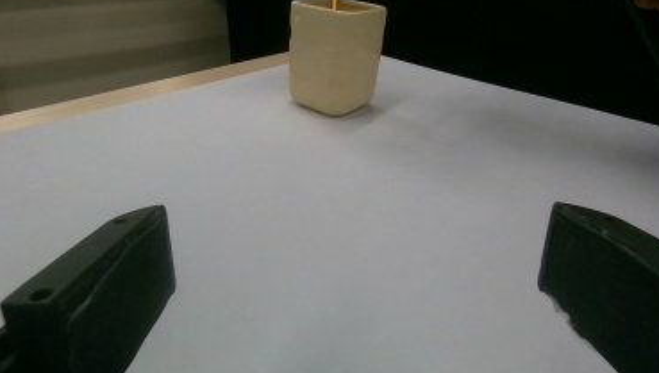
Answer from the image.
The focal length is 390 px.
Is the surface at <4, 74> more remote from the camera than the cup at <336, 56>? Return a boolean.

True

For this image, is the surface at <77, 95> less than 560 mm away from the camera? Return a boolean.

False

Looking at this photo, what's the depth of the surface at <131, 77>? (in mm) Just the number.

1507

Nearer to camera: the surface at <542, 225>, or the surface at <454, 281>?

surface at <454, 281>

